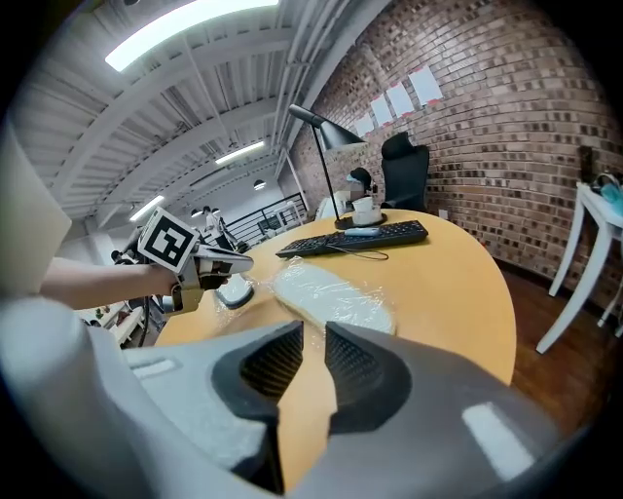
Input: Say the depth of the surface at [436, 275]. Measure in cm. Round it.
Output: 20 cm.
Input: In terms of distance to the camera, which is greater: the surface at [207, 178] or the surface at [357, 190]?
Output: The surface at [207, 178] is more distant.
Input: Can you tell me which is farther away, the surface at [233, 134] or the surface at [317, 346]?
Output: The surface at [233, 134], I'd say.
